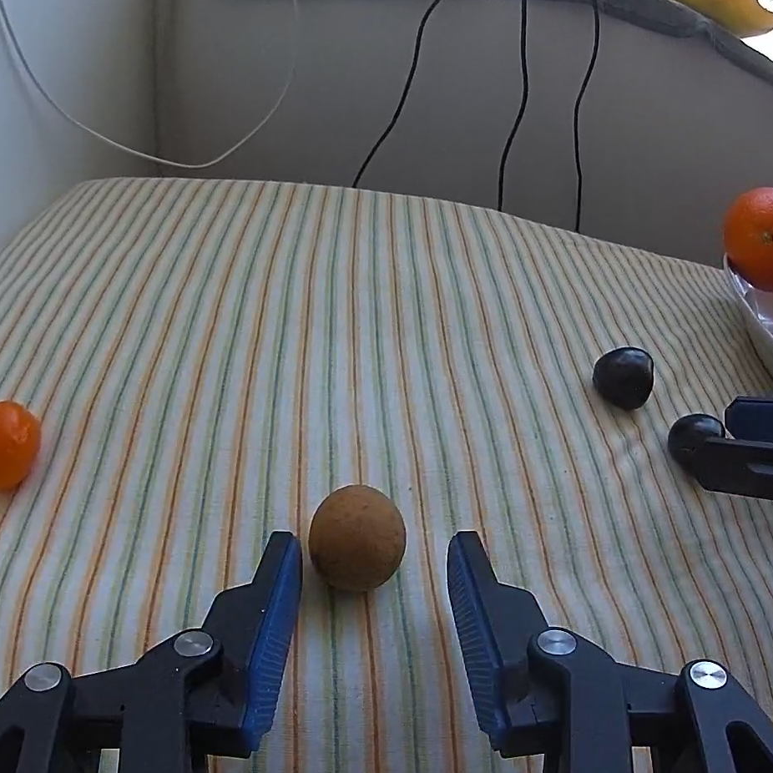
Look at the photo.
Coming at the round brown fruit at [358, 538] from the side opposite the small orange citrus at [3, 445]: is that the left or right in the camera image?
Right.

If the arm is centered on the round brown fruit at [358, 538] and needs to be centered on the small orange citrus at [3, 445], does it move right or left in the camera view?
Left.

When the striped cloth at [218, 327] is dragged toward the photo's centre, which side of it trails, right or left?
Left.

